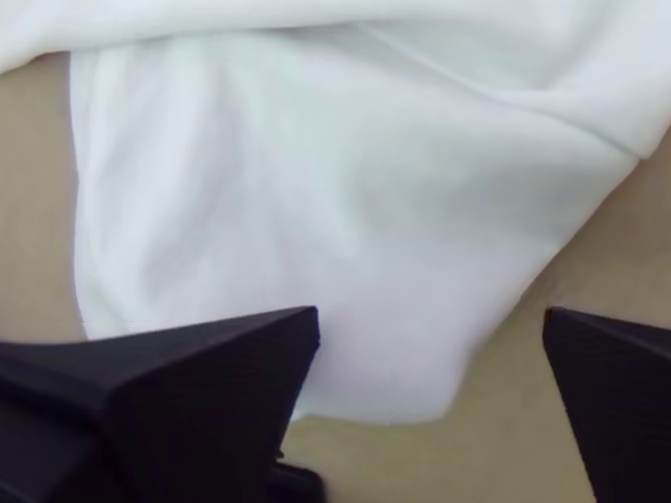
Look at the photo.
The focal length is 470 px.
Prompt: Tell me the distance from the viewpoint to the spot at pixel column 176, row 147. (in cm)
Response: 15.0 cm

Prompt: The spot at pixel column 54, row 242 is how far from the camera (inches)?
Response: 8.3 in

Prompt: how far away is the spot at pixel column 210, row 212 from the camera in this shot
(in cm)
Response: 15.2 cm

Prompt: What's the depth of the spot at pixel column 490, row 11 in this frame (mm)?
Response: 109 mm

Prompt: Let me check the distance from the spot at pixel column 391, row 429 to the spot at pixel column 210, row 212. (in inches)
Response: 4.4 in

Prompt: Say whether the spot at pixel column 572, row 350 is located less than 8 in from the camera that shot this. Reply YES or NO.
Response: YES

